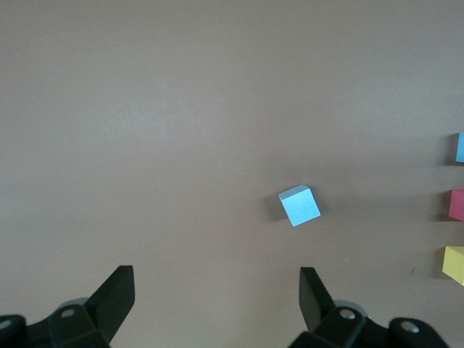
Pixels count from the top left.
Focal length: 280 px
Operator question: is the stray light blue cube to the gripper's left in this view? Yes or no?
No.

From where this photo was taken, how far away is the stray light blue cube? No need to be exact.
Around 22 inches.

